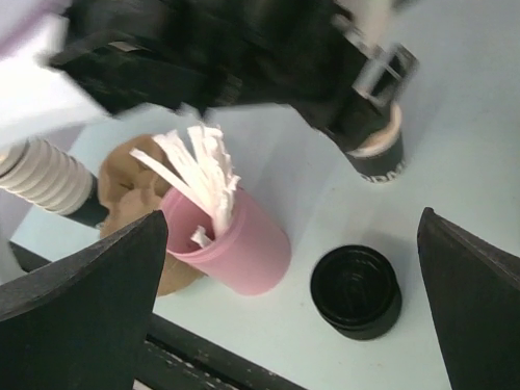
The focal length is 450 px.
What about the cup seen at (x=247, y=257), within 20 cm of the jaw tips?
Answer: Nope
